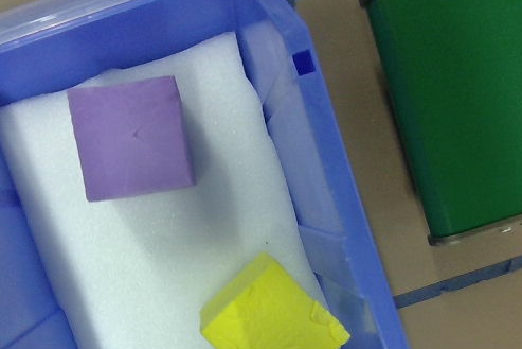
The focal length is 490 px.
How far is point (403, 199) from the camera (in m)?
0.36
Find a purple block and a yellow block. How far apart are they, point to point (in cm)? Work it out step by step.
Purple block: at (132, 136), depth: about 26.3 cm
Yellow block: at (273, 327), depth: about 27.1 cm
Offset in the image plane: about 12.9 cm
Depth offset = 27.1 - 26.3 = 0.8 cm
Total distance = sqrt(offset in the image plane^2 + depth offset^2) = sqrt(12.9^2 + 0.8^2) = 12.9 cm
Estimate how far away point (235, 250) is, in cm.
32.8
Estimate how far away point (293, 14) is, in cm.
22.5
